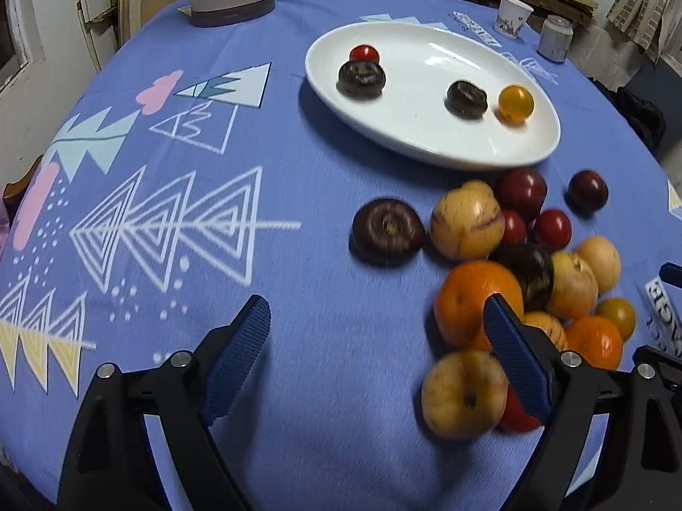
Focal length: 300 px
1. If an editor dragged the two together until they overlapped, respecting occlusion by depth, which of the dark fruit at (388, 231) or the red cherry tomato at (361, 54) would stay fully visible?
the dark fruit
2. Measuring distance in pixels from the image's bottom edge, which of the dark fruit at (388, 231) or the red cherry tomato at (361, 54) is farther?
the red cherry tomato
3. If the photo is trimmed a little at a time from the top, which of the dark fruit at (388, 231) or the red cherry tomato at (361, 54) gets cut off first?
the red cherry tomato
